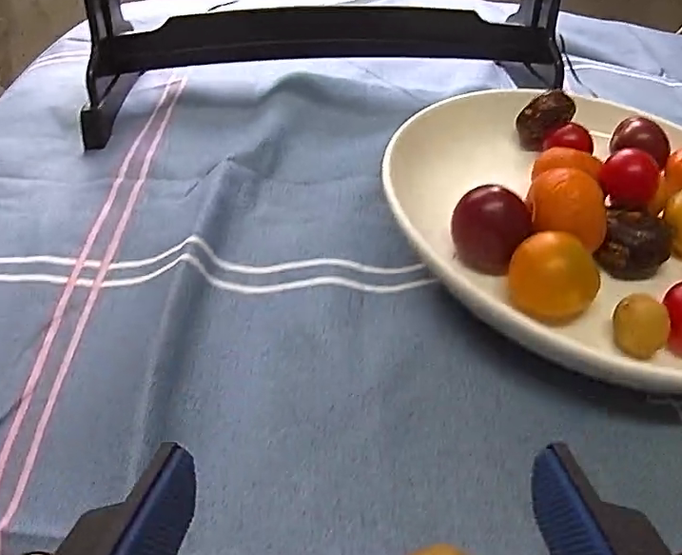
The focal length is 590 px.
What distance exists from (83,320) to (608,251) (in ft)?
0.828

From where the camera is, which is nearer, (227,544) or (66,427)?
(227,544)

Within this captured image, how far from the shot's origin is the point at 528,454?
20.5 cm

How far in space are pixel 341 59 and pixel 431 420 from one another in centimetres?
35.4

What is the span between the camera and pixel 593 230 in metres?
0.254

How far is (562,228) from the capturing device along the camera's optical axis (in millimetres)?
253

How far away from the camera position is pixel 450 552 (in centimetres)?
16.0

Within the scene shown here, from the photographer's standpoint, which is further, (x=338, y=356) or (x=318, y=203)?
(x=318, y=203)

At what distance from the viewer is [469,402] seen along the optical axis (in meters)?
0.224

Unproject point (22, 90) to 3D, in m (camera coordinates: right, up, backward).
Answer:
(-0.277, 0.164, -0.437)

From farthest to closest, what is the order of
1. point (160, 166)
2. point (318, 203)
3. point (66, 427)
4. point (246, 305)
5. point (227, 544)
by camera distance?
point (160, 166), point (318, 203), point (246, 305), point (66, 427), point (227, 544)

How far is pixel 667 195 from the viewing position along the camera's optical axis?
0.286 metres

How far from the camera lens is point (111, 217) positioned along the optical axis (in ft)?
1.015

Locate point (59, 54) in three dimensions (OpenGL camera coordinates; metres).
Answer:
(-0.276, 0.220, -0.497)

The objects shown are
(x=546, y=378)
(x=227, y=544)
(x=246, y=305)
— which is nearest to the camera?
(x=227, y=544)

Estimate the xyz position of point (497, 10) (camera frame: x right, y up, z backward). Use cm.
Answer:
(17.3, 30.0, -59.2)

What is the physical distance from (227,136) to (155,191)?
71 millimetres

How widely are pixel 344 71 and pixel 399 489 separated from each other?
35.9 centimetres

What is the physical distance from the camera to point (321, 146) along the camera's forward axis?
1.223 ft

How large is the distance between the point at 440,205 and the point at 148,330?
16.3cm

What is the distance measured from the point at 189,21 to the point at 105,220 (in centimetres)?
19.1

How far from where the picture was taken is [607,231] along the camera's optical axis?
0.874ft

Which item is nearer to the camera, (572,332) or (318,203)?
(572,332)
